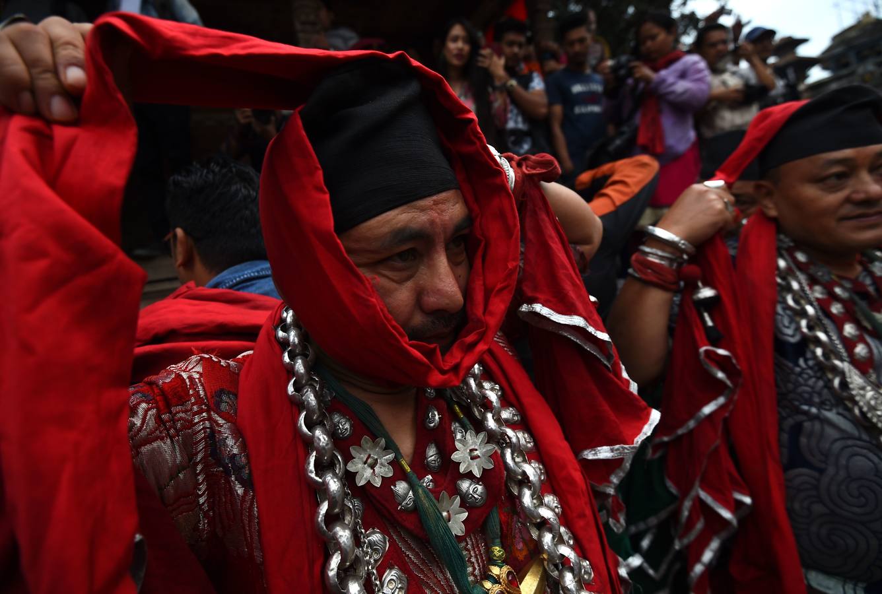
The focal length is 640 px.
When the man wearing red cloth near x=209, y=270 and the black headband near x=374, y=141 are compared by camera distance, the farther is the man wearing red cloth.
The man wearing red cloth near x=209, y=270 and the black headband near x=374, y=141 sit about 0.608 metres from each other.
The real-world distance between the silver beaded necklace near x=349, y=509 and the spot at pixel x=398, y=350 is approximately 0.165 metres.
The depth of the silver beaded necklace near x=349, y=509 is 0.624 metres.
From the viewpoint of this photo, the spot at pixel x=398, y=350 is 0.604 metres away.
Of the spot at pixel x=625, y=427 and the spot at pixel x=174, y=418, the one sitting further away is the spot at pixel x=625, y=427.
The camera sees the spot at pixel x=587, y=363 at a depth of 0.834 metres.
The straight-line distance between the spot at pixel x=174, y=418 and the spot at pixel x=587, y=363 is 0.501 metres.
